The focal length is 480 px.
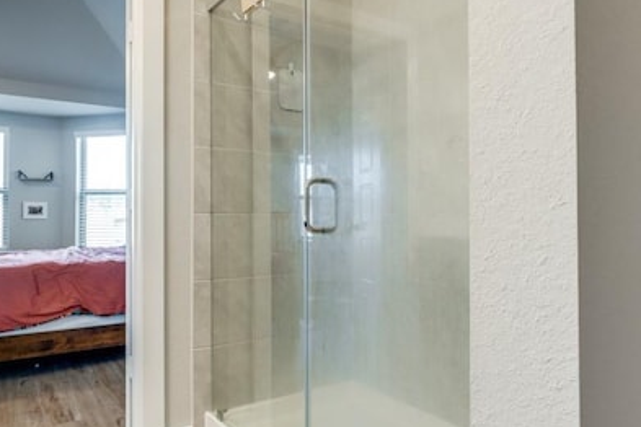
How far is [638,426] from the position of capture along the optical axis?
2.47 ft

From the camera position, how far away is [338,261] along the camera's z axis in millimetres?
2082

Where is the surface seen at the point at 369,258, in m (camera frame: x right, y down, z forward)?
(0.20, 0.18, 2.08)

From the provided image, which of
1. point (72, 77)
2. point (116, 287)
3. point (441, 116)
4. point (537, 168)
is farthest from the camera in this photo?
point (72, 77)

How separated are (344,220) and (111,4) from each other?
3390 millimetres

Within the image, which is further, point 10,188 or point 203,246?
point 10,188

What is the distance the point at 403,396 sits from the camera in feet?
6.83

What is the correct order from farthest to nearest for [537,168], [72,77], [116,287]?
[72,77]
[116,287]
[537,168]

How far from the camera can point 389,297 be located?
209 centimetres

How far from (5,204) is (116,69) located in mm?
2123

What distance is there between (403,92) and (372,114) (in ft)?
0.54

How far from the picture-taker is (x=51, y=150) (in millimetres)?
5829

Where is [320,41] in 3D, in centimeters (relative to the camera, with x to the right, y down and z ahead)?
(0, -77, 210)

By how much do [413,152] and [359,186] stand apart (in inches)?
10.4

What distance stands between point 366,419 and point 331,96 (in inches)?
53.4

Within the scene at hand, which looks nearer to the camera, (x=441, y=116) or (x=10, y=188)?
(x=441, y=116)

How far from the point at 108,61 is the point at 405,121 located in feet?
13.7

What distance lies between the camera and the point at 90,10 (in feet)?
14.6

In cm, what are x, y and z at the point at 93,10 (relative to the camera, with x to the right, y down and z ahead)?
(-218, -195, 437)

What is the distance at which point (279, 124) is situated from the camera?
2198 millimetres

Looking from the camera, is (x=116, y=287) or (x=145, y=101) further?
(x=116, y=287)

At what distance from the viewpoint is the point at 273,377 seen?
7.36 ft

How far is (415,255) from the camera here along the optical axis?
203 centimetres
